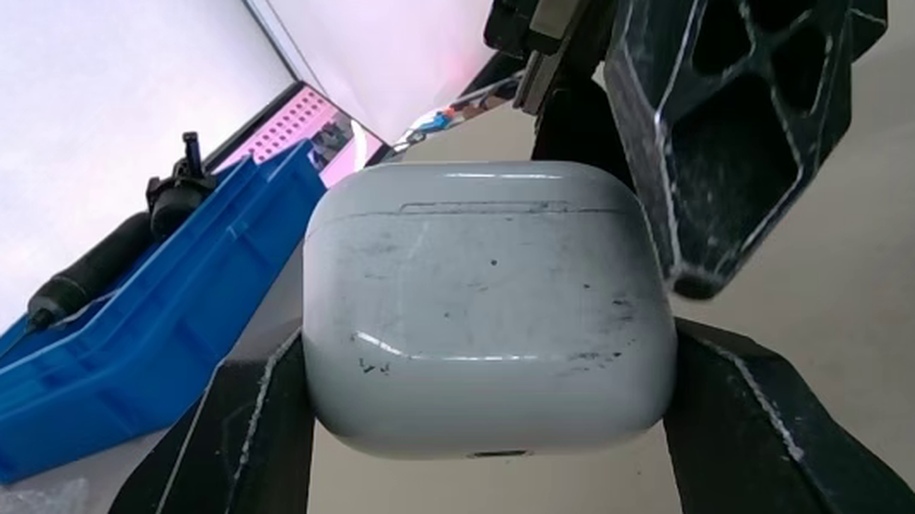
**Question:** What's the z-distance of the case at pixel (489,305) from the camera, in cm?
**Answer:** ~8.5cm.

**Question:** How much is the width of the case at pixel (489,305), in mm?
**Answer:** ~48mm.

